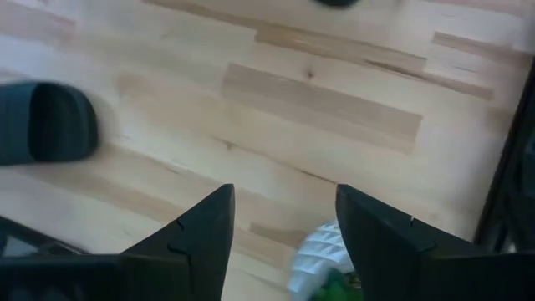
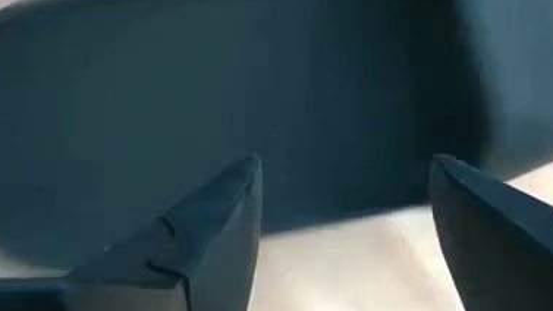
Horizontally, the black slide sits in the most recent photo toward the right.
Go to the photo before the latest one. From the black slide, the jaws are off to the right as seen in the photo.
